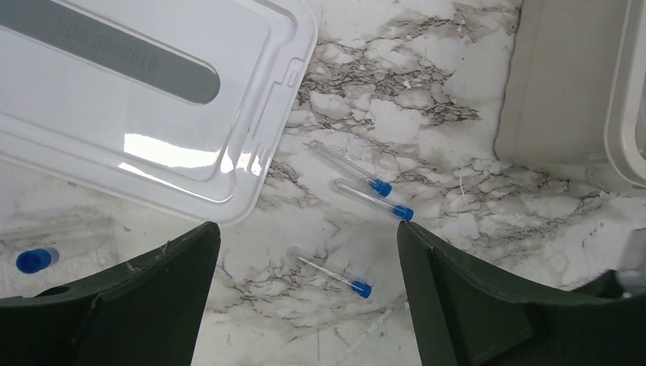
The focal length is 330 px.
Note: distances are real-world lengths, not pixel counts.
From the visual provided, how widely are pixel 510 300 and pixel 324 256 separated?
25.6cm

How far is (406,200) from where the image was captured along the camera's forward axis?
0.331 metres

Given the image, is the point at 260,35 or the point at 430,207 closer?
the point at 260,35

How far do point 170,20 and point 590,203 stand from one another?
1.582ft

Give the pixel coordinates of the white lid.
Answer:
[152, 91]

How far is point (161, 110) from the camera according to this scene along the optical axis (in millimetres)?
263

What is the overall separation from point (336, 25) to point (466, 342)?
0.984 ft

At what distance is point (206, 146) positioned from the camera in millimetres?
272

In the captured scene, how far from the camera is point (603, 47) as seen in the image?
23.6 centimetres

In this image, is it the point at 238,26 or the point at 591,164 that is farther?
the point at 238,26

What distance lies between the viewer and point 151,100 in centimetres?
26.1

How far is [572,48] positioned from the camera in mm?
266

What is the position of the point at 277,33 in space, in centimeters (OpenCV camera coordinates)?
(-4.2, -13.2, 28.5)

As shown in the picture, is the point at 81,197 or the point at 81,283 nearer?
the point at 81,283

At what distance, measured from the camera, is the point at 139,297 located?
3.26 inches

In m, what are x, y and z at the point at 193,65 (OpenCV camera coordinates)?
(-0.108, -0.099, 0.268)

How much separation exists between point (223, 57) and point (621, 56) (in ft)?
0.943

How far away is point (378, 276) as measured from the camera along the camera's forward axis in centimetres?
32.5
